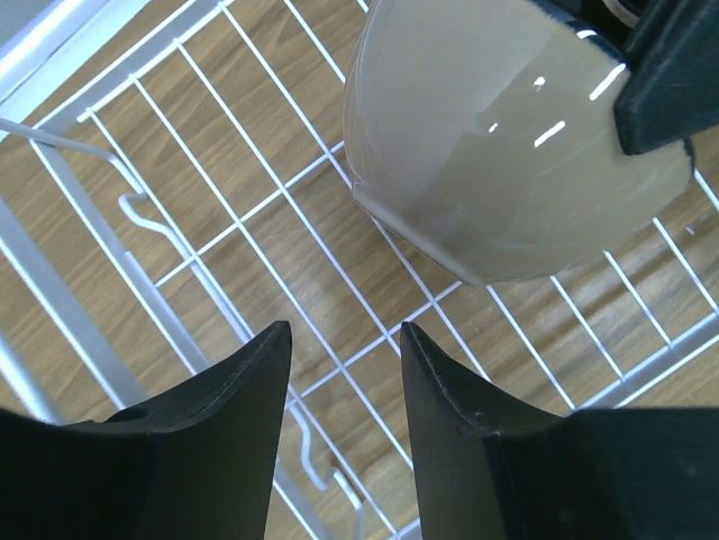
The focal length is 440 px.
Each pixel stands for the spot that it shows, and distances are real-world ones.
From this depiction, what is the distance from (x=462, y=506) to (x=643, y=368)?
0.783 ft

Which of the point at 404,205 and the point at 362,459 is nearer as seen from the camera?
the point at 404,205

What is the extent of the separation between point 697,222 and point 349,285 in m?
0.198

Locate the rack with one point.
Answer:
(226, 225)

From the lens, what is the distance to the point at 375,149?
0.121m

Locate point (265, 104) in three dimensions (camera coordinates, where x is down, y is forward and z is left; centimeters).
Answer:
(-9.7, 24.9, 5.5)

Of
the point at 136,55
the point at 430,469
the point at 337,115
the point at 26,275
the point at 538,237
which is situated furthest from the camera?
the point at 337,115

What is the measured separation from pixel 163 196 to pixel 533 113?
0.220 meters

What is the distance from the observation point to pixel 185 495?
0.203 ft

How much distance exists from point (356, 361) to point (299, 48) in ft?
0.592

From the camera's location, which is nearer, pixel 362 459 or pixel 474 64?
pixel 474 64

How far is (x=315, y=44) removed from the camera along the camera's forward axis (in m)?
0.245

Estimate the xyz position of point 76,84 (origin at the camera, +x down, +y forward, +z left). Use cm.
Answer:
(-11.2, 25.5, 16.7)

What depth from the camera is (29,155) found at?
256mm

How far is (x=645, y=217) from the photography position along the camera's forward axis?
0.118m

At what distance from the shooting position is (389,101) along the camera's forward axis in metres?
0.113

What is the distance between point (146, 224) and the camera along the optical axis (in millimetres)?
224

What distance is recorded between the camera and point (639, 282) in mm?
247
